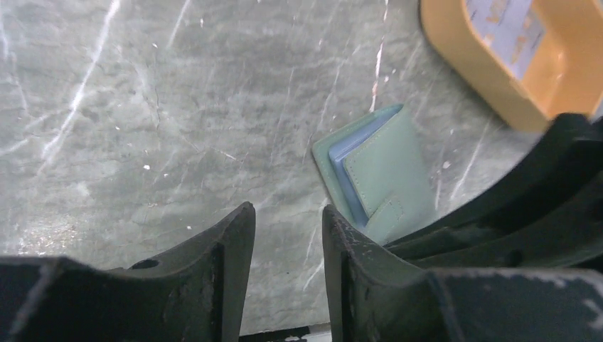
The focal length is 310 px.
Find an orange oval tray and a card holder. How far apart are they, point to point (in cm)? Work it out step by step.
Orange oval tray: at (463, 67), depth ≈ 23.2 cm
Card holder: at (390, 174), depth ≈ 21.7 cm
Difference in the image plane ≈ 10.2 cm
Depth difference = 23.2 − 21.7 = 1.5 cm
Distance = √(difference in the image plane² + depth difference²) = √(10.2² + 1.5²) = 10.3 cm
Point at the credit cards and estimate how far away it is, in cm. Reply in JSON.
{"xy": [508, 26], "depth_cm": 23.0}
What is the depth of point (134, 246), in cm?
18.2
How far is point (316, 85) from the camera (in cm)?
20.9
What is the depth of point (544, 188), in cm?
12.0
